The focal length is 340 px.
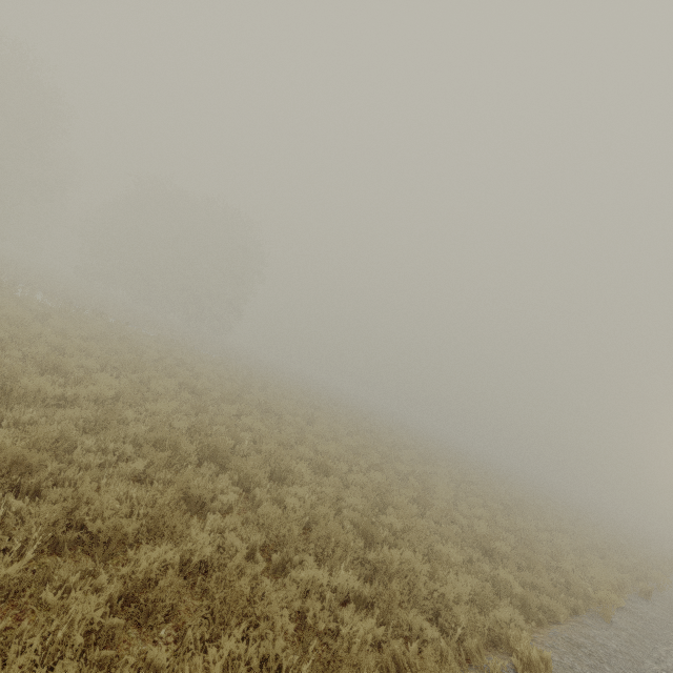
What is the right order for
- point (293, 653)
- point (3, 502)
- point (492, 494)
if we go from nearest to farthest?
point (293, 653) < point (3, 502) < point (492, 494)

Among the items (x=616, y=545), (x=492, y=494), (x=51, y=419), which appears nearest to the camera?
(x=51, y=419)

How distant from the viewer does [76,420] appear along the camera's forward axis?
6445 mm

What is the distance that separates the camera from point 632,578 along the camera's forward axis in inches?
489

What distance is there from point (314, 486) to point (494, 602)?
4244 millimetres

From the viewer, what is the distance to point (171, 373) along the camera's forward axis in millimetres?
13641

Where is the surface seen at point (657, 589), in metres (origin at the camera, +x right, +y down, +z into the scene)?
(11.87, 9.34, 12.43)

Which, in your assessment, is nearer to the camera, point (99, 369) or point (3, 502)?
point (3, 502)

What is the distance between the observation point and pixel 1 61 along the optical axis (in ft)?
90.4

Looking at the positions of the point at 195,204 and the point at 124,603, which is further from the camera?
the point at 195,204

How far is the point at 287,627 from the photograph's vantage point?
3.57 m

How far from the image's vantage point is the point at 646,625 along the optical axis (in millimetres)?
8156

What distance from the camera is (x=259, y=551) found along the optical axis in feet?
17.9

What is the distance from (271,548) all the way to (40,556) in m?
3.17

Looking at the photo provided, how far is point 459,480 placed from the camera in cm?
1770

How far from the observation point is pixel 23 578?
10.7 ft

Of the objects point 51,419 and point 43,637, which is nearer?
point 43,637

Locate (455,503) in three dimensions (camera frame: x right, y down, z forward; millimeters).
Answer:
(4902, 6845, 13820)

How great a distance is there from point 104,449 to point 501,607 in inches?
300

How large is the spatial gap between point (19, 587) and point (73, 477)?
1872 mm

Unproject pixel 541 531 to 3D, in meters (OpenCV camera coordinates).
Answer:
(8.75, 8.35, 14.40)
